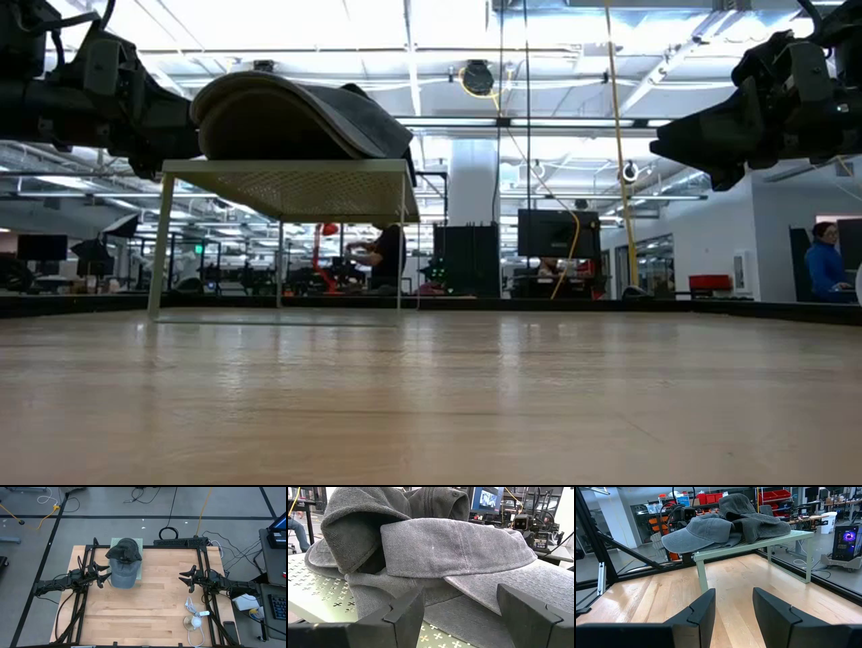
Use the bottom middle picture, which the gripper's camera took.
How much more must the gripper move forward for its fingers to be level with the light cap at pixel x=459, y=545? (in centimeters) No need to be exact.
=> 3 centimeters
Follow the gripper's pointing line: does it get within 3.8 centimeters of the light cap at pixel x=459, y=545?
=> yes
